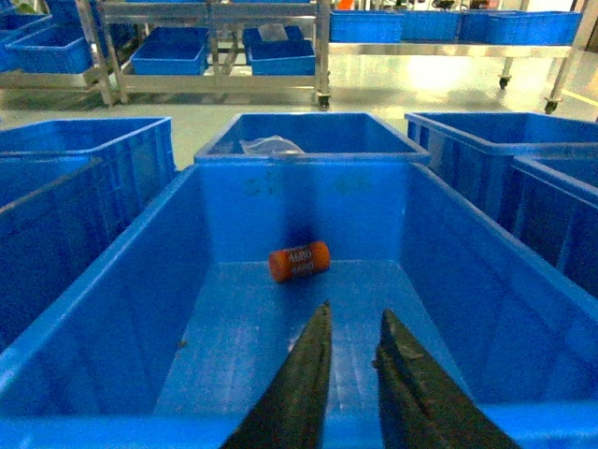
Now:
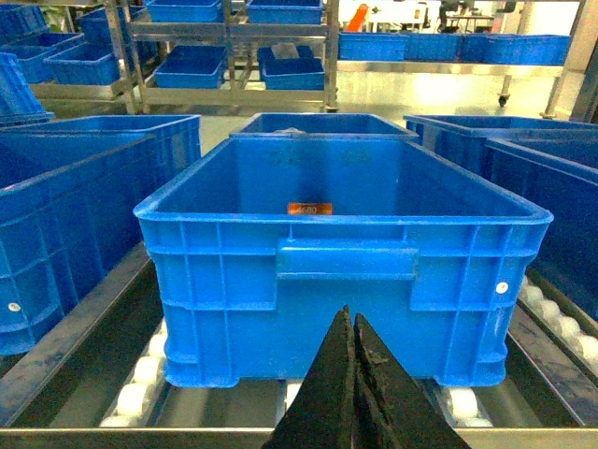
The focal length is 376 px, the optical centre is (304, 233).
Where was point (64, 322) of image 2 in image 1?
out of view
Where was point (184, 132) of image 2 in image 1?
[150, 141]
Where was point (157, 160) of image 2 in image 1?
[111, 184]
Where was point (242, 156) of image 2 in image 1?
[210, 187]
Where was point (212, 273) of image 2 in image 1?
out of view
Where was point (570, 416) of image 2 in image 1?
out of view
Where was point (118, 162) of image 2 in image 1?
[40, 210]
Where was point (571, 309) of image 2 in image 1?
out of view
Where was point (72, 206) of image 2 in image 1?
out of view
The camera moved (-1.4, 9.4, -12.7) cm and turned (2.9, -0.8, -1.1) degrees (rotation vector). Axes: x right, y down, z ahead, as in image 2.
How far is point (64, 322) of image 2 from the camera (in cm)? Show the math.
In image 1: out of view, so can't triangulate
Estimated depth ≈ 38.4 cm
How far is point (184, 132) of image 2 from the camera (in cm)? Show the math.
In image 1: (150, 141)
Lens distortion: small
With the camera's turn undone = (150, 141) rotated by (-2.9, 0.8, 1.1) degrees = (159, 159)
Disparity in y = 159 - 132 = 27 px
Pixels from centre = 159 - 233 = -74 px
Depth = (focal length · move down - pixels from centre · move ahead) / disparity = (376 · 9.4 - (-74) · (-12.7)) / 27 = (3534.4 - 939.8) / 27 = 2594.6 / 27 = 96.1 cm
